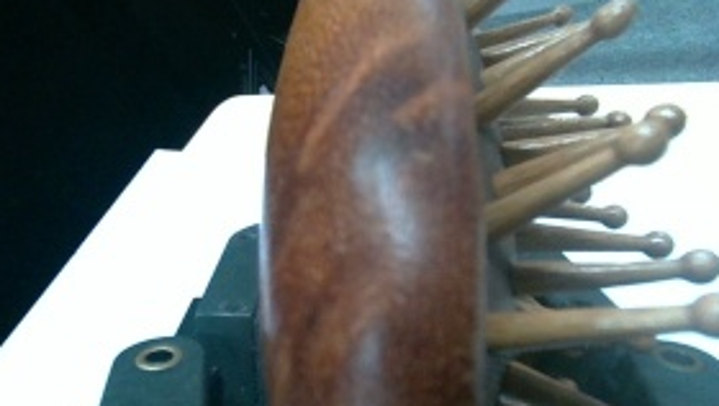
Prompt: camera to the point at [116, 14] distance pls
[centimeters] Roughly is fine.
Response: 117 centimeters

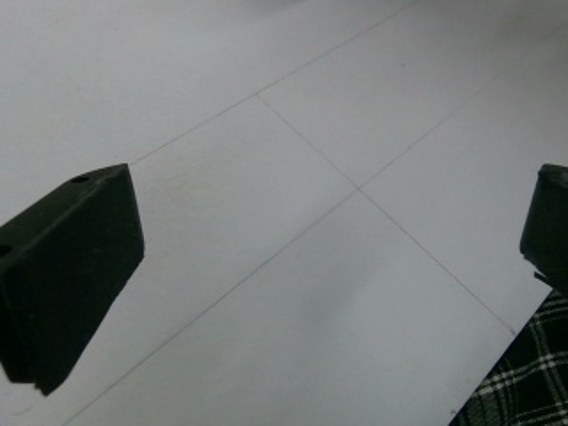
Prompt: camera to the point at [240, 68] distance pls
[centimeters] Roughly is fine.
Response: 26 centimeters

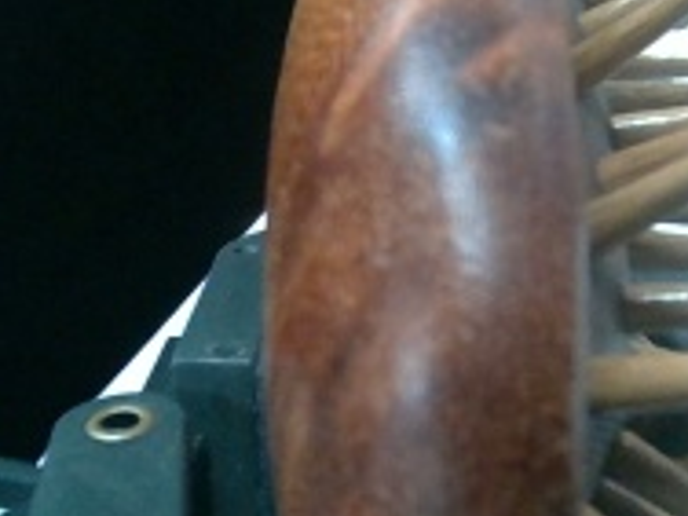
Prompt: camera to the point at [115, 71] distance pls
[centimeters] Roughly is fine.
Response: 119 centimeters

